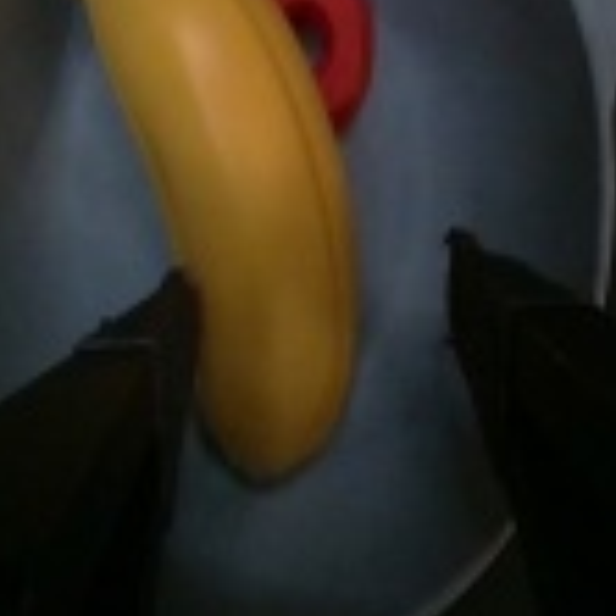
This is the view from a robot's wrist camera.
Next, the distance between the grey bowl seen at (502, 91) and the surface at (413, 385). Answer in mm.

about 49 mm

Can you tell how far the surface at (563, 113) is from the camera, in mm?

about 162 mm

How far does the camera sit from the surface at (30, 324), in mm?

about 170 mm

How far from the camera would you say the surface at (457, 163) is, in mm?

about 184 mm

Is it more than 80 mm from the camera to the grey bowl seen at (502, 91)?

yes

How far does the camera sit from the surface at (30, 291), in mm?

about 172 mm

The surface at (563, 113) to the surface at (457, 163), how far, in mm?

about 28 mm

